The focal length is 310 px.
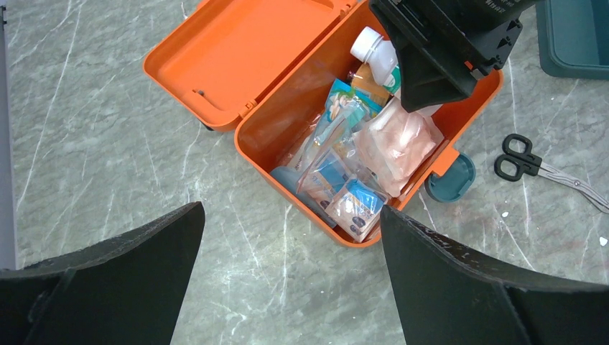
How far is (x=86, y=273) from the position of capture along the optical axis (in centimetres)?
6.9

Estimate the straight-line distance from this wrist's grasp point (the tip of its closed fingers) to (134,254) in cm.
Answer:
7.4

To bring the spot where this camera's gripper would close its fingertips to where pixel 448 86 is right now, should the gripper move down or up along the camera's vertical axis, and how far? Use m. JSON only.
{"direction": "up", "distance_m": 0.085}

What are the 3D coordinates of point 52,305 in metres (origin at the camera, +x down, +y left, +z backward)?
(0.026, 0.049, -0.060)

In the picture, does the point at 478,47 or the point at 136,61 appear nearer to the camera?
the point at 478,47

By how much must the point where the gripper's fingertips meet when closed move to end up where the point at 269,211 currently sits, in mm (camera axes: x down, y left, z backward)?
(28, 36, -235)

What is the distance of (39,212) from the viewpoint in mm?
404

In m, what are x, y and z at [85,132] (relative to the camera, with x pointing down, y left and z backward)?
(-0.059, 0.306, -0.431)

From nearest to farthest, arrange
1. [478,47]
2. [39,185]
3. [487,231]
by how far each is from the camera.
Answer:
[478,47], [487,231], [39,185]

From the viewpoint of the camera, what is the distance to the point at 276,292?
358 mm

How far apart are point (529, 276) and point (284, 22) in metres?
0.354

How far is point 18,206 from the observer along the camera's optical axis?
1.340 ft

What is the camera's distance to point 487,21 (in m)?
0.194

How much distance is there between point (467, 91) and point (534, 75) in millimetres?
281

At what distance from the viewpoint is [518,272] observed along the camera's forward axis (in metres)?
0.074

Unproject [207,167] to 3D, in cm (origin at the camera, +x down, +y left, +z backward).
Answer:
(-0.9, 12.5, -40.5)

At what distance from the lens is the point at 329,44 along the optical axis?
0.311m

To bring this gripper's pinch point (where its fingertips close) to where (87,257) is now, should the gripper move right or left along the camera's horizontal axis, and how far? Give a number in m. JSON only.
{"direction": "left", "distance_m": 0.050}

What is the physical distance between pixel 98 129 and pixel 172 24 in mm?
191

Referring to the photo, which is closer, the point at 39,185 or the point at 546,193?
the point at 546,193

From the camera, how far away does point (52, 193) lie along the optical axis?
1.345 feet

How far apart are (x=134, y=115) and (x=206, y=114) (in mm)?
188

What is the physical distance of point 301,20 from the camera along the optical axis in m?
0.350

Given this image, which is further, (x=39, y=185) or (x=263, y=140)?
(x=39, y=185)

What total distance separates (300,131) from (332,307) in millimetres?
215

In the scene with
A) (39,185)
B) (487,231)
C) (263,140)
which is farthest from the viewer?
(39,185)

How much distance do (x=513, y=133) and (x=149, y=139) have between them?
0.478m
